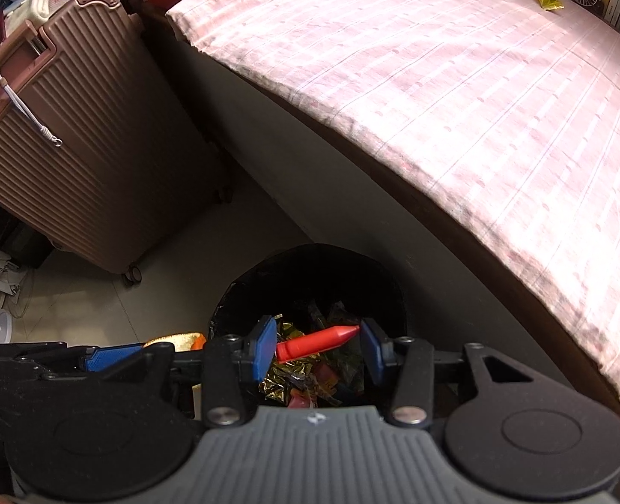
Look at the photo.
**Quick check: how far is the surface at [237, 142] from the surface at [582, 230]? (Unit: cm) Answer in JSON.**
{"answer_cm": 75.8}

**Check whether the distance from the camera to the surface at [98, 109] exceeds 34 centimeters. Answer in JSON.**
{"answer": true}

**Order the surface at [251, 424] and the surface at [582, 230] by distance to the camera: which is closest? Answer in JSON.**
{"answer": "surface at [251, 424]"}

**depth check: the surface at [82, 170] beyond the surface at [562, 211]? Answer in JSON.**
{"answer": true}

